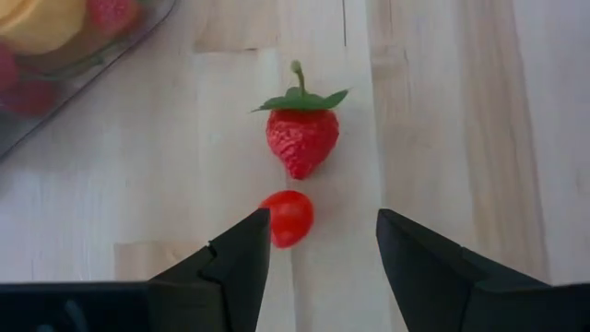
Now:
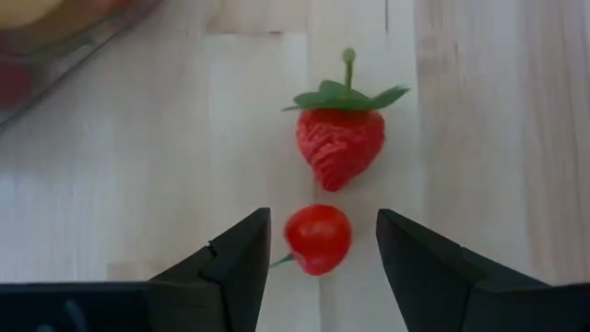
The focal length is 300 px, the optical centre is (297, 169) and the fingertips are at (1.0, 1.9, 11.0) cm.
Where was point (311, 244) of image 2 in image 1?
[279, 222]
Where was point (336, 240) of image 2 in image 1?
[301, 218]
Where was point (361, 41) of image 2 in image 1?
[323, 52]
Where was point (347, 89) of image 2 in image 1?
[301, 93]
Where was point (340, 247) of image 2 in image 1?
[305, 224]
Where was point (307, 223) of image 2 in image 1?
[276, 205]
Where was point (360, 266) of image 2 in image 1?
[326, 241]
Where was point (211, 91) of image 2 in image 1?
[199, 99]
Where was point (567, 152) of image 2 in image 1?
[505, 145]
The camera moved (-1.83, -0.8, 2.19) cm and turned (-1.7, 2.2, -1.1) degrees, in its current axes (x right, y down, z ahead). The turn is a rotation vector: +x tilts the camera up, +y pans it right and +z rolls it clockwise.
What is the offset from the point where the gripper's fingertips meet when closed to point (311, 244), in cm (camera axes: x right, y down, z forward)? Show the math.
Match in image 1: (279, 222)
Lens distortion: small
Corrected for the turn = (279, 222) rotated by (1.7, -2.2, 1.1) degrees = (267, 213)
Parallax in x = 267 - 311 = -44 px
Pixels from centre = 267 - 297 = -30 px
Depth = (focal length * move right - pixels from centre * move ahead) / parallax = (300 * (-1.83) - (-30) * 2.19) / (-44) = (-549 - (-65.7)) / (-44) = -483.3 / (-44) = 11.0 cm
Right of the camera = (x - centre x) * depth / focal length = (311 - 297) * 11.0 / 300 = 0.5 cm
Down from the camera = (y - centre y) * depth / focal length = (244 - 169) * 11.0 / 300 = 2.8 cm
From the fingertips = (right, down, depth) - fingertips = (0.5, 2.8, 11.0) - (1.0, 1.9, 11.0) = (-0.5, 0.9, 0.0) cm
If I closed now, would that point be between the fingertips? yes
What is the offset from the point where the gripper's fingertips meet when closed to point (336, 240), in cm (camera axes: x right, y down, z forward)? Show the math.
Match in image 1: (301, 218)
Lens distortion: small
Corrected for the turn = (301, 218) rotated by (1.7, -2.2, 1.1) degrees = (289, 209)
Parallax in x = 289 - 336 = -47 px
Pixels from centre = 289 - 297 = -8 px
Depth = (focal length * move right - pixels from centre * move ahead) / parallax = (300 * (-1.83) - (-8) * 2.19) / (-47) = (-549 - (-17.52)) / (-47) = -531.48 / (-47) = 11.3 cm
Right of the camera = (x - centre x) * depth / focal length = (336 - 297) * 11.3 / 300 = 1.5 cm
Down from the camera = (y - centre y) * depth / focal length = (240 - 169) * 11.3 / 300 = 2.7 cm
From the fingertips = (right, down, depth) - fingertips = (1.5, 2.7, 11.3) - (1.0, 1.9, 11.0) = (0.5, 0.8, 0.3) cm
If I closed now, would that point be between the fingertips? yes
